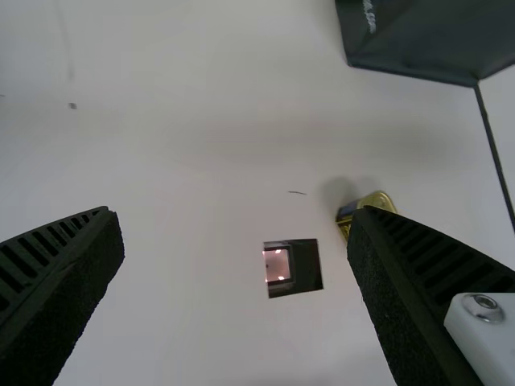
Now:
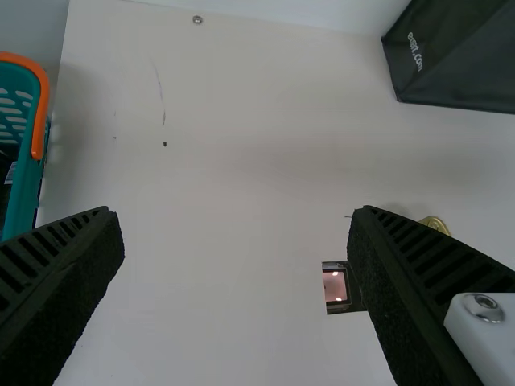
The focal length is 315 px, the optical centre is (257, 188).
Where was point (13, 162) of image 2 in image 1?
out of view
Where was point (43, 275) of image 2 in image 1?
on the gripper
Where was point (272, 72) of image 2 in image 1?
[210, 25]
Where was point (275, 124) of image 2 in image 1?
[213, 87]
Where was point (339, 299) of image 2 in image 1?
[281, 278]
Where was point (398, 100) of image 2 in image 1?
[349, 64]
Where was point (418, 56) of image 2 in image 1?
[372, 16]
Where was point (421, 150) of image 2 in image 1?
[370, 120]
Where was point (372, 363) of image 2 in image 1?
[316, 344]
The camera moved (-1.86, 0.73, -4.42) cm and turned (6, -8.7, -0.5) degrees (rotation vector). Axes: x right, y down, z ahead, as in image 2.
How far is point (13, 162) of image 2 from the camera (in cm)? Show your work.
In image 1: out of view, so can't triangulate
Depth by eye ≈ 41.5 cm
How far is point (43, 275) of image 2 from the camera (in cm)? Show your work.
In image 1: it moves with the camera, so can't triangulate
Depth by eye ≈ 7.9 cm
